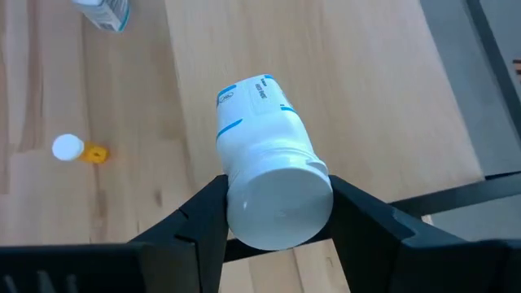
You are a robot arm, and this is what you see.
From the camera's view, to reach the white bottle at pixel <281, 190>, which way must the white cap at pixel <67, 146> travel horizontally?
Right.
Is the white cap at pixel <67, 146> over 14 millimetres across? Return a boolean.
True
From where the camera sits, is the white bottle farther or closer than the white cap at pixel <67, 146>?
Closer.
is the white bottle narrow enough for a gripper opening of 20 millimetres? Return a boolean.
False
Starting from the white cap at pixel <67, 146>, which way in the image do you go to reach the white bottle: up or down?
Down.
